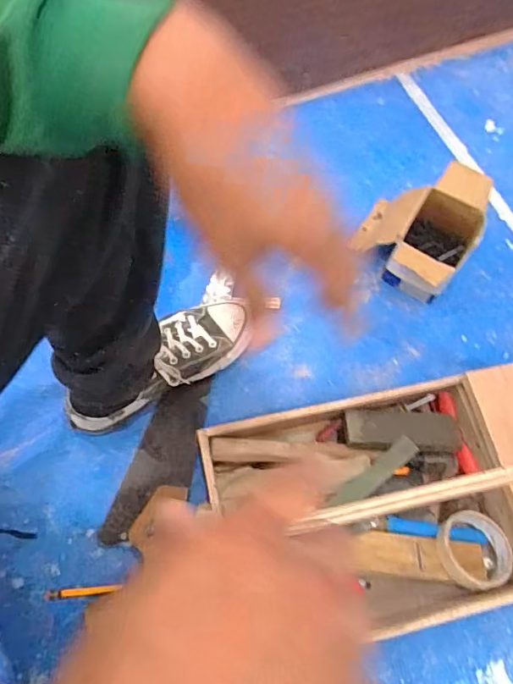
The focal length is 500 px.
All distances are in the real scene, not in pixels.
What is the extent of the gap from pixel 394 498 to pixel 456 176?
0.501 meters

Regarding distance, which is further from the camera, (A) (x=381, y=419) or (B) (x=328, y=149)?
(B) (x=328, y=149)

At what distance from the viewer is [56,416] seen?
27.95 inches

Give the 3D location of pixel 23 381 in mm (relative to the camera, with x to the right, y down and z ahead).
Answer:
(-338, 57, 724)

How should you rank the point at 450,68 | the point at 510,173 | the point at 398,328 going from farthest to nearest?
the point at 450,68
the point at 510,173
the point at 398,328

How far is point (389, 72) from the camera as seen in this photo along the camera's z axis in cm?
94.9

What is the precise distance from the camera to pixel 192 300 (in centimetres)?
79.7

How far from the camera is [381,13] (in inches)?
32.21

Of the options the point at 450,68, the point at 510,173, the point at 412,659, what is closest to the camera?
the point at 412,659

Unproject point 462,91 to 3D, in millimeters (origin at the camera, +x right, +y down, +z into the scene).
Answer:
(388, -471, 941)

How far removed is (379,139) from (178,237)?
0.407 m

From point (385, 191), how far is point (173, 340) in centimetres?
47.0

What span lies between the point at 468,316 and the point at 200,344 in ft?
1.370

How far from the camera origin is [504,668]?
60.0cm

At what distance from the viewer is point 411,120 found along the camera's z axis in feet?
2.952

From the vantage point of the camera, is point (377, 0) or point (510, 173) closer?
point (377, 0)

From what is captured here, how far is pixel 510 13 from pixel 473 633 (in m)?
1.066

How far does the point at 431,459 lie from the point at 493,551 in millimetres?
142

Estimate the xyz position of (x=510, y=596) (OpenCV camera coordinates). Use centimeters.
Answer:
(28.1, 28.1, 55.2)

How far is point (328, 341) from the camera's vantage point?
29.77 inches

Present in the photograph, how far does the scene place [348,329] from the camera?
765 mm

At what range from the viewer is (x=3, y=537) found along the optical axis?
25.01 inches

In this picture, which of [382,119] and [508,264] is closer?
[508,264]
